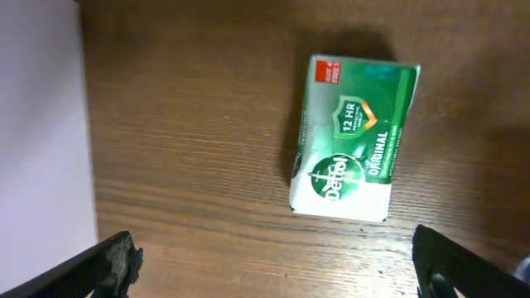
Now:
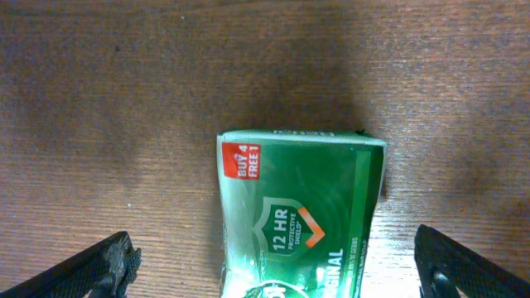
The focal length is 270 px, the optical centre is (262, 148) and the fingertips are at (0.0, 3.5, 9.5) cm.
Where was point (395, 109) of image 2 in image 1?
[422, 56]
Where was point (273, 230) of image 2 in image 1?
[344, 117]
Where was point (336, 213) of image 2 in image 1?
[385, 108]
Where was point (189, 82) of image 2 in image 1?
[283, 31]
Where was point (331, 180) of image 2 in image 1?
[384, 86]
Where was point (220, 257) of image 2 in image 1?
[289, 158]
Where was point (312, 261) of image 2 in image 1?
[367, 139]
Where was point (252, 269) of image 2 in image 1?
[327, 145]
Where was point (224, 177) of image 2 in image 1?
[313, 82]
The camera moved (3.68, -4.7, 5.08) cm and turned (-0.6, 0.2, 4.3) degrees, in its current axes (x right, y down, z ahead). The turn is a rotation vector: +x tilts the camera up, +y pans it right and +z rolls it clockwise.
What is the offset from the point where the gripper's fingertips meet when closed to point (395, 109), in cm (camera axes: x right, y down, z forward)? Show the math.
Match in image 1: (422, 56)
Lens distortion: small
Corrected for the turn = (422, 56) rotated by (0.6, -0.2, -4.3) degrees = (414, 41)
Parallax in y = 41 - 109 = -68 px
Pixels from centre = 41 - 148 = -107 px
Depth = (focal length * move down - pixels from centre * move ahead) / parallax = (270 * (-4.7) - (-107) * 5.08) / (-68) = (-1269 - (-543.56)) / (-68) = -725.44 / (-68) = 10.7 cm
Right of the camera = (x - centre x) * depth / focal length = (395 - 262) * 10.7 / 270 = 5.3 cm
Down from the camera = (y - centre y) * depth / focal length = (109 - 148) * 10.7 / 270 = -1.5 cm
From the fingertips = (right, down, depth) - fingertips = (5.3, -1.5, 10.7) - (0.0, 3.5, 9.5) = (5.3, -5.0, 1.2) cm
Between the fingers? no
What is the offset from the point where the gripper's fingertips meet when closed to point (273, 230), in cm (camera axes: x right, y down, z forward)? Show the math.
Match in image 1: (344, 117)
Lens distortion: small
Corrected for the turn = (344, 117) rotated by (0.6, -0.2, -4.3) degrees = (340, 108)
Parallax in y = 108 - 230 = -122 px
Pixels from centre = 108 - 148 = -40 px
Depth = (focal length * move down - pixels from centre * move ahead) / parallax = (270 * (-4.7) - (-40) * 5.08) / (-122) = (-1269 - (-203.2)) / (-122) = -1065.8 / (-122) = 8.7 cm
Right of the camera = (x - centre x) * depth / focal length = (273 - 262) * 8.7 / 270 = 0.4 cm
Down from the camera = (y - centre y) * depth / focal length = (230 - 148) * 8.7 / 270 = 2.6 cm
From the fingertips = (right, down, depth) - fingertips = (0.4, 2.6, 8.7) - (0.0, 3.5, 9.5) = (0.4, -0.9, -0.8) cm
Between the fingers? maybe
